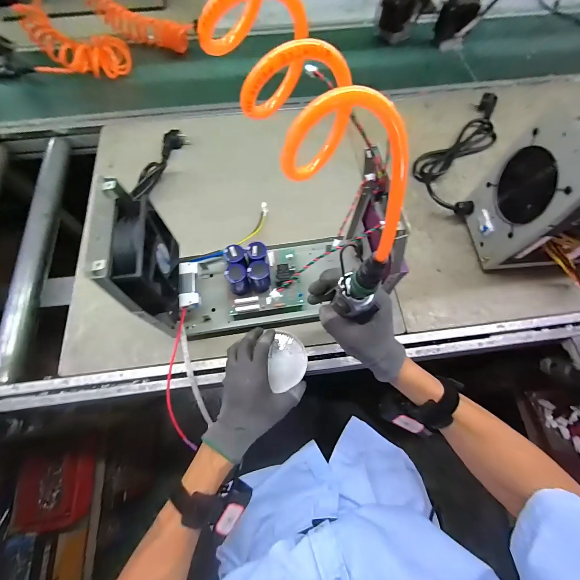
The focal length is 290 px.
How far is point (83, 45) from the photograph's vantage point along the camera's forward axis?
0.73 meters

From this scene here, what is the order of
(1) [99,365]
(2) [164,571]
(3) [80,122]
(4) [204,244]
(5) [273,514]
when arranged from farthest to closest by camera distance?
(3) [80,122]
(4) [204,244]
(1) [99,365]
(5) [273,514]
(2) [164,571]

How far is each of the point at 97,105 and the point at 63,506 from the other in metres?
1.12

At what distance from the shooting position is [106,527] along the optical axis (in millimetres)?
763

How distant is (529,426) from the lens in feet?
2.70

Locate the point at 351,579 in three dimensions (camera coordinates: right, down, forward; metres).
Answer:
(0.059, 0.282, 0.276)

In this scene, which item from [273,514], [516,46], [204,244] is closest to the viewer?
[273,514]

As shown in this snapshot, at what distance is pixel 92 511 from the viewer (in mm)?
730

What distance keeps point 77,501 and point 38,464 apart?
0.14 meters

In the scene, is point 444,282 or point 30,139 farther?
point 30,139

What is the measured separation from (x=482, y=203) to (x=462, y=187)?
0.395ft

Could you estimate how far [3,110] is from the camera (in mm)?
839

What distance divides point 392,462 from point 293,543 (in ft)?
0.78

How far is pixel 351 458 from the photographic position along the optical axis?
0.50 metres

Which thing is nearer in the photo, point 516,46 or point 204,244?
point 204,244

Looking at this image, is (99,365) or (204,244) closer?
(99,365)

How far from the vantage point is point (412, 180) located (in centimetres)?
61.0

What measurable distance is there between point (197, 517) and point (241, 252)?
363 millimetres

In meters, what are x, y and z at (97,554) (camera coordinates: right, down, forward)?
(-0.491, 0.675, 0.724)

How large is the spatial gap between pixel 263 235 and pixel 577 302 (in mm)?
617

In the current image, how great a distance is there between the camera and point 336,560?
11.98 inches

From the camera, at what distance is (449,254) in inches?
21.85

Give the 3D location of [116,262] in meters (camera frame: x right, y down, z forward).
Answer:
(-0.200, -0.032, 0.329)
